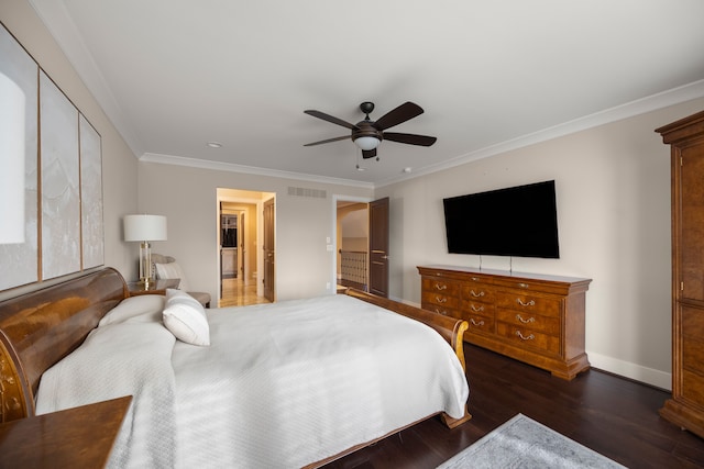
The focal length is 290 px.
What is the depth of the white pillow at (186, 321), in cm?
173.2
